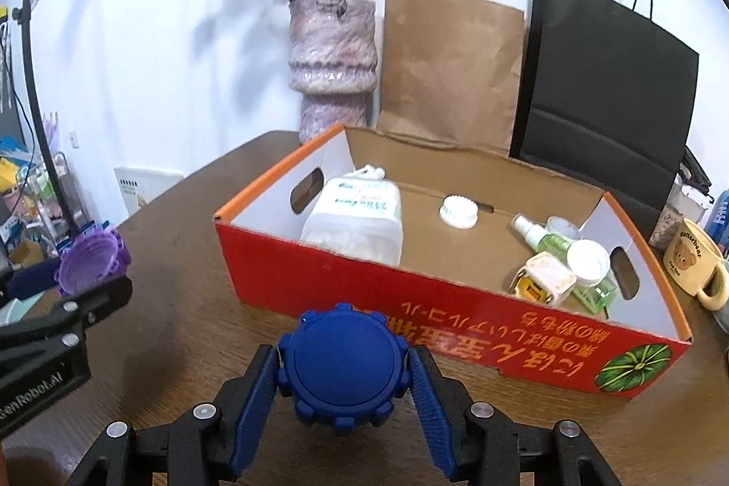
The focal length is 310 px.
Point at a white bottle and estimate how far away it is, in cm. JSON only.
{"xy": [354, 220], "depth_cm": 19.4}
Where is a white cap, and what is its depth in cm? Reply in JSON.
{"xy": [459, 210], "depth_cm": 29.1}
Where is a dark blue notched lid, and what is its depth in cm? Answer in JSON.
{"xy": [343, 370], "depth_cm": 10.7}
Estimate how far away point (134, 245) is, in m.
0.270
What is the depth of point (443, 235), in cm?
28.5
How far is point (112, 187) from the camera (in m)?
0.952
